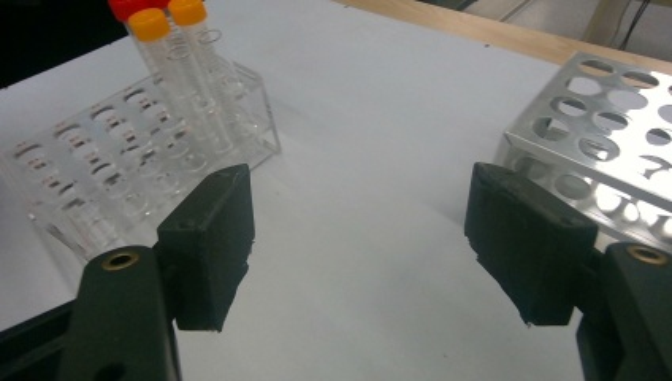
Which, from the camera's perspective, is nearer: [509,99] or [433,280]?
[433,280]

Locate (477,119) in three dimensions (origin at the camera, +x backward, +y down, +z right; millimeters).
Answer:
(-299, -61, 123)

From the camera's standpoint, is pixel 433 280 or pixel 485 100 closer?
pixel 433 280

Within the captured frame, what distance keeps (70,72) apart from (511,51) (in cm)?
50.3

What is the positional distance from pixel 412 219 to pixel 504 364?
0.325 feet

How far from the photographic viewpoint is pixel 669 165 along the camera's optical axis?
0.521ft

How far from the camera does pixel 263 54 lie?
15.75 inches

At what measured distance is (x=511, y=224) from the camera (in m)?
0.082

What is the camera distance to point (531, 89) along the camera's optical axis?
31.9 cm

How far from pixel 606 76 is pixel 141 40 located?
0.277 metres

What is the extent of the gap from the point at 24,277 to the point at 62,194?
3.66 inches

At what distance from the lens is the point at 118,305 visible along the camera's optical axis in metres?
0.056

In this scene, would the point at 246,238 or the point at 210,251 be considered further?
the point at 246,238

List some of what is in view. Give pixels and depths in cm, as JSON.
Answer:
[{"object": "tubes", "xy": [186, 64], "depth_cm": 22.4}, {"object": "metal rack", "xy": [603, 119], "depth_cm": 18.2}]

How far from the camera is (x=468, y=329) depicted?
0.190 meters

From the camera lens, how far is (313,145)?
0.971ft

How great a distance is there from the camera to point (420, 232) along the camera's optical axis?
23.2 centimetres

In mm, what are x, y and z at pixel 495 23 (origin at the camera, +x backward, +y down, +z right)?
(-445, -217, 207)
